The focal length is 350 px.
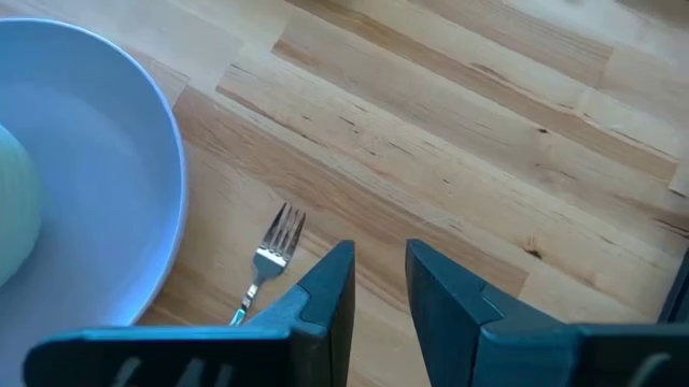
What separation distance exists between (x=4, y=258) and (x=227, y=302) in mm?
131

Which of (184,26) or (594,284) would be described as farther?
(184,26)

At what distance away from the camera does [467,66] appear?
28.2 centimetres

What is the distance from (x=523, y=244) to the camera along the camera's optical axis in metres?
0.261

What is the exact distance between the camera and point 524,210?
0.265 m

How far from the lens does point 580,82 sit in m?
0.279

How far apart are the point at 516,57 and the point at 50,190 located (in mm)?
381

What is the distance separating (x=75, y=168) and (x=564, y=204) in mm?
376

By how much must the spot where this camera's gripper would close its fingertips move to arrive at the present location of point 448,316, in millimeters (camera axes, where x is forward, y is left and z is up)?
(-37, -10, -6)

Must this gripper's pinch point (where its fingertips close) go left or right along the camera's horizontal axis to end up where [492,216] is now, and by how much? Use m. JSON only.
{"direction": "right", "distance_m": 0.099}

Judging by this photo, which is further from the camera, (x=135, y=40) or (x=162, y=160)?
(x=135, y=40)

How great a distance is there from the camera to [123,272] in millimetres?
254

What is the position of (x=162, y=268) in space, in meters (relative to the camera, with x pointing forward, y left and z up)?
(0.231, 0.123, -0.048)

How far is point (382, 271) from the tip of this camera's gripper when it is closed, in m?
0.153

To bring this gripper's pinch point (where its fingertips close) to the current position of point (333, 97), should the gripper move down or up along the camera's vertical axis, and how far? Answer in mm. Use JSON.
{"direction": "up", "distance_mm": 97}

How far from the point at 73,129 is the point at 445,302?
0.315 meters

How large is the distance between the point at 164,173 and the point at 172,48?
0.110 meters

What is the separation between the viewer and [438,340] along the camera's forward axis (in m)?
0.078

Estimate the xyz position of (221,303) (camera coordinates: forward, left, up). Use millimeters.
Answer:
(257, 93, -80)

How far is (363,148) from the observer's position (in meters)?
0.274

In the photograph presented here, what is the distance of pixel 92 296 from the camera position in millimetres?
254

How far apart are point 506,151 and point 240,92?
215 mm

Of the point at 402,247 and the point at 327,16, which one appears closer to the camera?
the point at 402,247

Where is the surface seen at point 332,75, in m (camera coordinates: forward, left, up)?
(0.282, 0.012, 0.096)

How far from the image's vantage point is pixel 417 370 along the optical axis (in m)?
0.247
